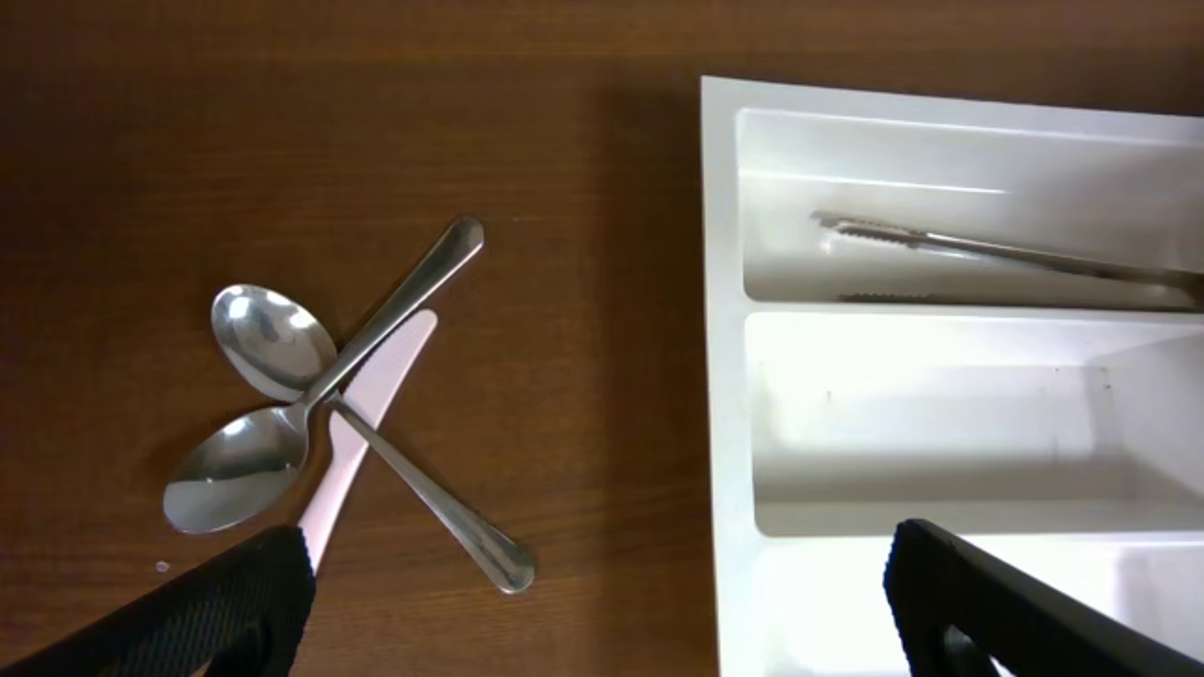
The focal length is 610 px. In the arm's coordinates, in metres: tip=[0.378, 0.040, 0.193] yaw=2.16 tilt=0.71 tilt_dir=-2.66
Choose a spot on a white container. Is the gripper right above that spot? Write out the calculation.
White container: at (1001, 422)
Where the gripper would land: (561, 514)
Error right in the picture ≈ 0.234 m
Error up in the picture ≈ 0.049 m
Picture right, in the arm's axes = (cos(yaw), sin(yaw)) = (cos(2.16), sin(2.16)) = (-0.556, 0.831)
Picture up, in the arm's axes = (-sin(yaw), cos(yaw)) = (-0.831, -0.556)
Move = error right · picture right + error up · picture up = 0.234 · (-0.556, 0.831) + 0.049 · (-0.831, -0.556) = (-0.171, 0.167) m
Target = tip + move = (0.378, 0.040) + (-0.171, 0.167) = (0.207, 0.207) m
Distance to move = √((-0.171)² + 0.167²) = 0.239 m
Lined up (within 0.02 m)? 0.239 ≥ 0.02, so no
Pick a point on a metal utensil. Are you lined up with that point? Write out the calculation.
Metal utensil: at (236, 472)
Where the gripper would land: (561, 514)
Error right in the picture ≈ -0.144 m
Error up in the picture ≈ 0.017 m
Picture right, in the arm's axes = (cos(yaw), sin(yaw)) = (cos(2.16), sin(2.16)) = (-0.556, 0.831)
Picture up, in the arm's axes = (-sin(yaw), cos(yaw)) = (-0.831, -0.556)
Move = error right · picture right + error up · picture up = -0.144 · (-0.556, 0.831) + 0.017 · (-0.831, -0.556) = (0.066, -0.129) m
Target = tip + move = (0.378, 0.040) + (0.066, -0.129) = (0.444, -0.089) m
Distance to move = √(0.066² + (-0.129)²) = 0.145 m
Lined up (within 0.02 m)? 0.145 ≥ 0.02, so no
